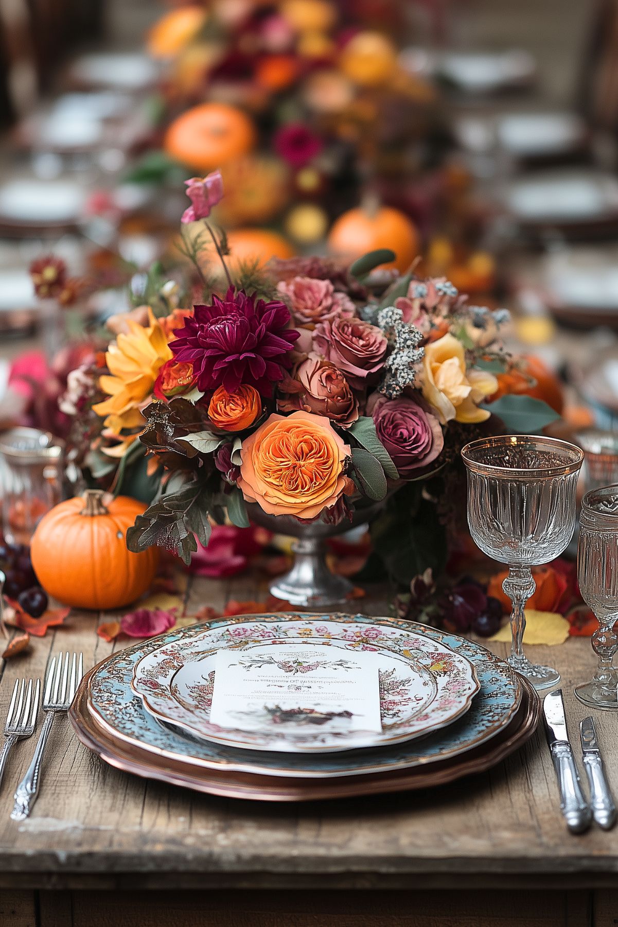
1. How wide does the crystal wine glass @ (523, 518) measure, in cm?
Approx. 7.8 centimeters
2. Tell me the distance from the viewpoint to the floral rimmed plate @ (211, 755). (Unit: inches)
Approx. 44.6 inches
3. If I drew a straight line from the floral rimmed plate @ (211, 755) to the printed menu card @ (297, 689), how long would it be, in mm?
Approx. 102 millimeters
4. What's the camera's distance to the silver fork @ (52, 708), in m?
Approx. 1.252 meters
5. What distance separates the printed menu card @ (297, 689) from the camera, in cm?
Approx. 121.1 centimeters
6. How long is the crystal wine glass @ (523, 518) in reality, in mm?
Approx. 185 millimeters
